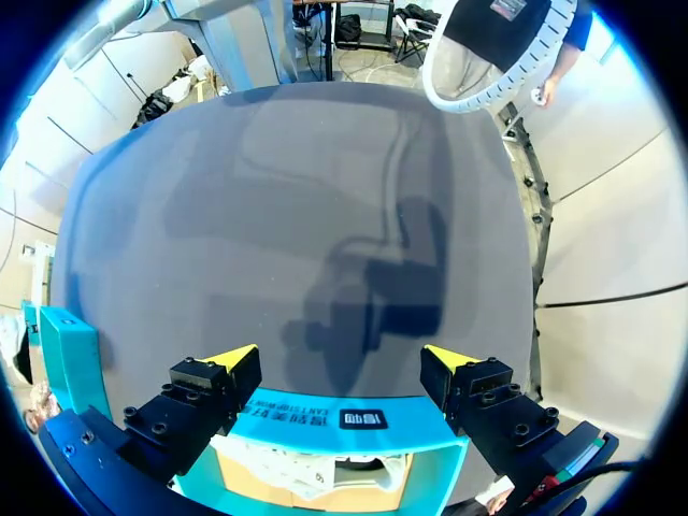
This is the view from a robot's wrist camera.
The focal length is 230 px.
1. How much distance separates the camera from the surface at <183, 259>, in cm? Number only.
33.7
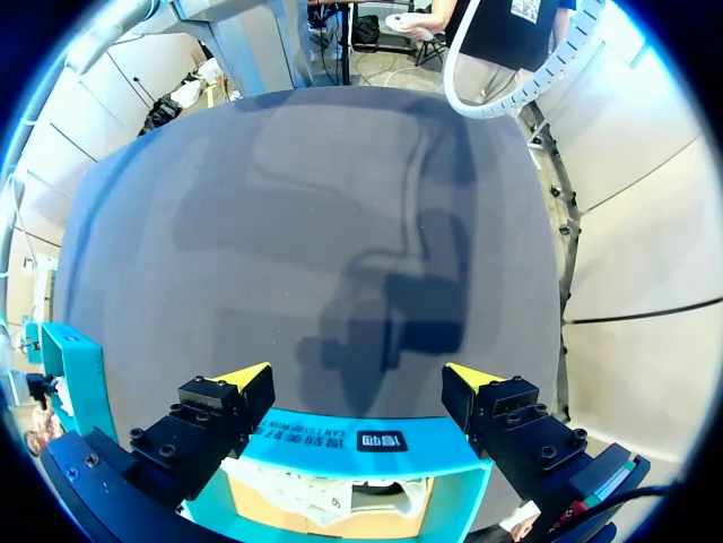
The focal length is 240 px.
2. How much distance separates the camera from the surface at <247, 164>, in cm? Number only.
37.5
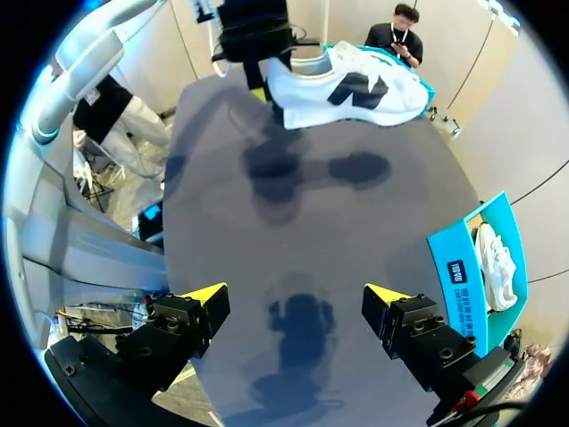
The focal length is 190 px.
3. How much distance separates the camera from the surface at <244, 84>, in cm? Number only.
63.8
